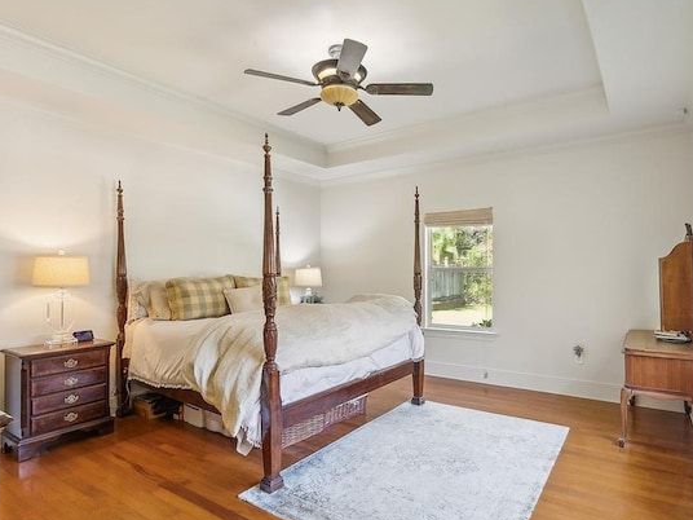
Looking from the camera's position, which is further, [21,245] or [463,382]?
[463,382]

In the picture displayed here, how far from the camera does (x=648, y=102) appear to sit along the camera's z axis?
328cm

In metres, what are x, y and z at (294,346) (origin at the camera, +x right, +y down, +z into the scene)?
(-0.34, 0.56, 2.80)

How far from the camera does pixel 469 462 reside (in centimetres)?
287

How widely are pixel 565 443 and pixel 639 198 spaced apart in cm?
247

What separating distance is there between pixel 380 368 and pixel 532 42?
8.98 ft

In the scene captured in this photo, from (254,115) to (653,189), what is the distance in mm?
4009

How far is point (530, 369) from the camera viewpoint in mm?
4584

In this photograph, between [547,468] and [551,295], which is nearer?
[547,468]

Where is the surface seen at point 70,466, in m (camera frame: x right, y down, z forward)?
(-1.87, 1.41, 3.00)

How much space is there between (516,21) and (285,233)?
398 centimetres

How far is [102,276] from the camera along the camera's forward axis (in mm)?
4066

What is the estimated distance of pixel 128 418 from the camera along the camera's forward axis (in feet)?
13.0

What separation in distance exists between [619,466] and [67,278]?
4.22 metres

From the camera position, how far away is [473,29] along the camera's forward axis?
108 inches

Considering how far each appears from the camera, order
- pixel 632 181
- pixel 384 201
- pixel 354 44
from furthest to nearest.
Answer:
pixel 384 201 → pixel 632 181 → pixel 354 44

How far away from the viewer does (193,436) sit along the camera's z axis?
3.49 meters

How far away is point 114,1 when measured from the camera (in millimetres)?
2594

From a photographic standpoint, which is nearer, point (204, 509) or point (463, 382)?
point (204, 509)

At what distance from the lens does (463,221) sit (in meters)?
5.05

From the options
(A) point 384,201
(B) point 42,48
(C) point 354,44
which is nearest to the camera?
(C) point 354,44

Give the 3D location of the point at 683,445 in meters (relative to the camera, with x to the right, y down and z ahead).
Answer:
(2.52, 1.38, 3.00)

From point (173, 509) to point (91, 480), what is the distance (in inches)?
29.5
